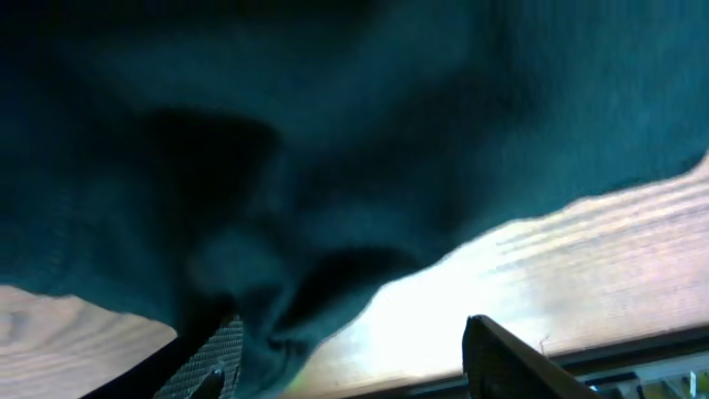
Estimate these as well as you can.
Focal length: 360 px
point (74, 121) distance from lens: 3.5 inches
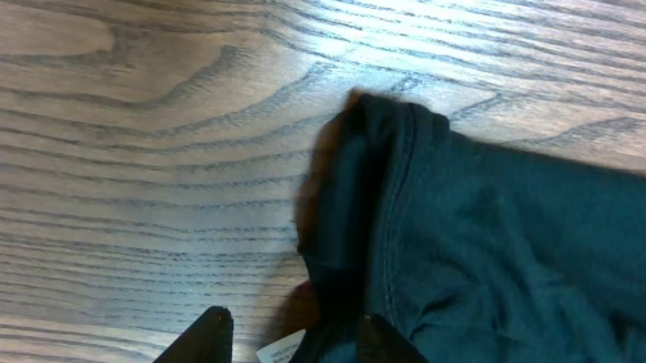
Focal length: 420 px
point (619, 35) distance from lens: 5.8 inches
